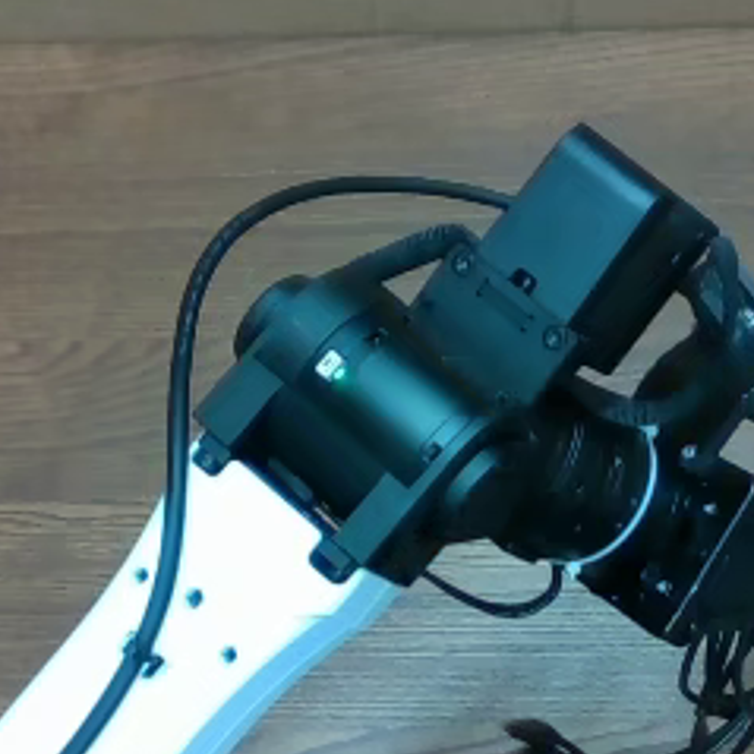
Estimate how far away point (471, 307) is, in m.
0.435
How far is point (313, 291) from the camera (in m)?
0.395
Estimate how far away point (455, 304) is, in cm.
43.6
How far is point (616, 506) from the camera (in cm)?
48.6
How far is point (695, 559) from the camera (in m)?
0.493
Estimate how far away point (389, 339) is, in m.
0.391
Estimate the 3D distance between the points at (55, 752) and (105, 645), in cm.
3.2
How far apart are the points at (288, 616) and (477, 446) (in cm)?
6.8
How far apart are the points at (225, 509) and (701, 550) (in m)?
0.180
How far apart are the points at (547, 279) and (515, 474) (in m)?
0.062
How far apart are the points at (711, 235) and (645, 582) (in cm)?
12.5
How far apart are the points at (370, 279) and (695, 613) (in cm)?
16.7
